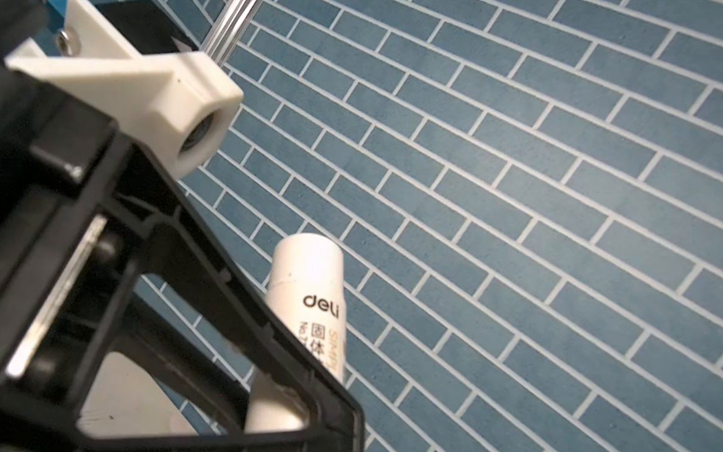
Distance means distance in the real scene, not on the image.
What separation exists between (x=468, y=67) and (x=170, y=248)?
616mm

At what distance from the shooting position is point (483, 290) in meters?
0.55

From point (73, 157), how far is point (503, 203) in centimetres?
55.9

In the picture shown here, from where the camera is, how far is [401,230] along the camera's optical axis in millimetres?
597

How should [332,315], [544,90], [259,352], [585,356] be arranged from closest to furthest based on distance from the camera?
1. [259,352]
2. [332,315]
3. [585,356]
4. [544,90]

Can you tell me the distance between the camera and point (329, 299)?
11.5 cm

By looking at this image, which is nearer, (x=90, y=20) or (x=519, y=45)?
(x=90, y=20)

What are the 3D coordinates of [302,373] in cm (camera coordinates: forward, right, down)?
(9.2, -1.4, 3.2)

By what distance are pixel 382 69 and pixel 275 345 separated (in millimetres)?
625

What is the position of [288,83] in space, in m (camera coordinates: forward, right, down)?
(0.701, -0.124, -0.217)

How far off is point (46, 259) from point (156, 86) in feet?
0.27

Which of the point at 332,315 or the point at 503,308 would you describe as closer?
the point at 332,315

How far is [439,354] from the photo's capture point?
1.790ft

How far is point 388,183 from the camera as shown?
0.62 meters

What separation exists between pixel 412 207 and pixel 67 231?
55.5 centimetres

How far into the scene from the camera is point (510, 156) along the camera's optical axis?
1.933 ft

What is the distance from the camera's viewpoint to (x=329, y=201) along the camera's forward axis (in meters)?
0.63

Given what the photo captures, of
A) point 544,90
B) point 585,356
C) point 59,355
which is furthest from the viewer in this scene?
point 544,90

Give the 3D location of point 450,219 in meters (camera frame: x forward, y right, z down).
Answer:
(0.586, 0.113, -0.005)

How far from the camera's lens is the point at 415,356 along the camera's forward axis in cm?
55.1

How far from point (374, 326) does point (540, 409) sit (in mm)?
209

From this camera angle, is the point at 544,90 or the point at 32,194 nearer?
the point at 32,194

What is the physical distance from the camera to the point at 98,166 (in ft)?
0.22
